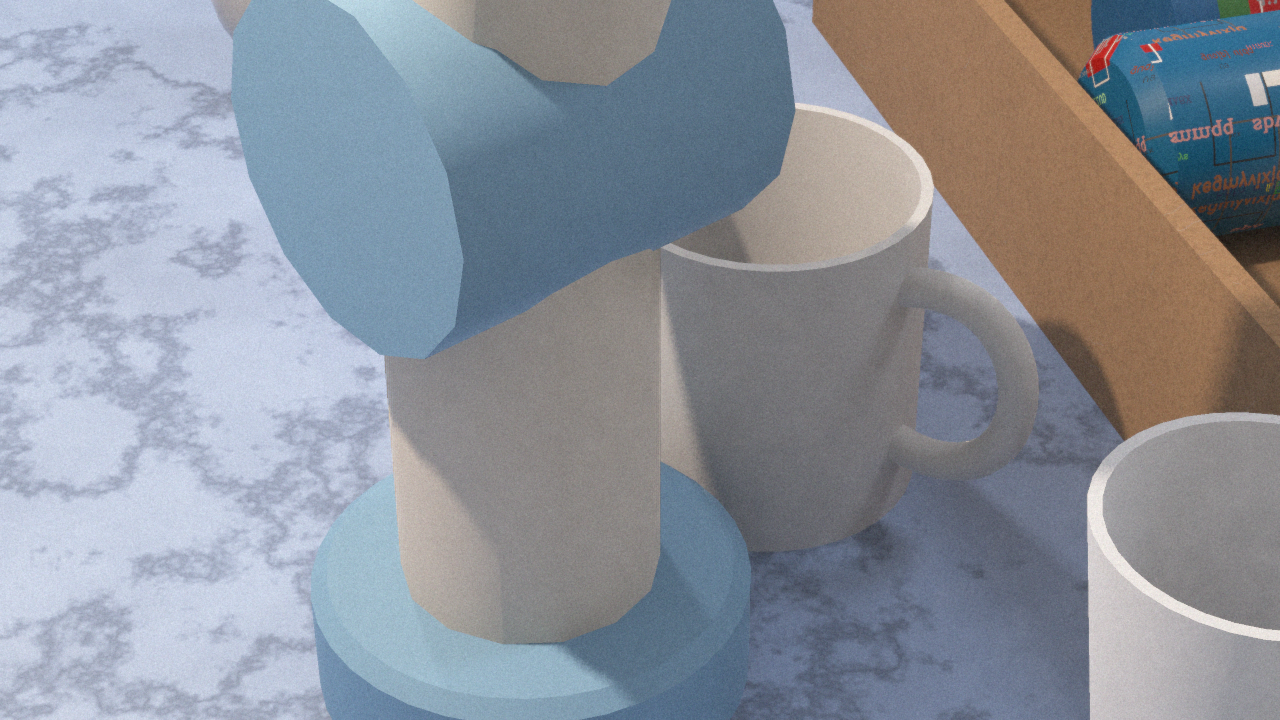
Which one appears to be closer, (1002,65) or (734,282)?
(734,282)

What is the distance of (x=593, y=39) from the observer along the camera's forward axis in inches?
18.05

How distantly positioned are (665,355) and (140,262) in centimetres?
21.0

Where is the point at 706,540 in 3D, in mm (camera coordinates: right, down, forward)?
(16, 43, 576)

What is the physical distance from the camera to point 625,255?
499 millimetres

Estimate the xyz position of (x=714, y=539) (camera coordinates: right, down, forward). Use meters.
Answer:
(0.018, 0.042, 0.576)

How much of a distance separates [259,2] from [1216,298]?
0.829 ft

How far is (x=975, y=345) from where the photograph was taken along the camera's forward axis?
2.301 ft

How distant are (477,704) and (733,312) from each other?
0.382 ft

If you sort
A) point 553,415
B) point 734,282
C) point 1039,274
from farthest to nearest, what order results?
point 1039,274
point 734,282
point 553,415

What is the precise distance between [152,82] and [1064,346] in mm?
330

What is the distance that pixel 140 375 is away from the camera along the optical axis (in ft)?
2.268

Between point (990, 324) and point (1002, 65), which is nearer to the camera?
point (990, 324)

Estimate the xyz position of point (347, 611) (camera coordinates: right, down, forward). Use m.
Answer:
(-0.067, 0.057, 0.556)

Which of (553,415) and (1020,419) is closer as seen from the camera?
(553,415)

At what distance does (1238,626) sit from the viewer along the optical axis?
0.458 m

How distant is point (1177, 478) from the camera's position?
51.4 cm

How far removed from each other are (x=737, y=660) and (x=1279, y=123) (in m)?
0.252

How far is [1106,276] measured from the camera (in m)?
0.657

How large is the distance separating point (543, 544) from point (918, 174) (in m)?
0.151

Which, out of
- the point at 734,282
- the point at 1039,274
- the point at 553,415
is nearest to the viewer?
the point at 553,415

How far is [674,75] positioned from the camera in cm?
47.6

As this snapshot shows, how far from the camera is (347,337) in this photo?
0.706m
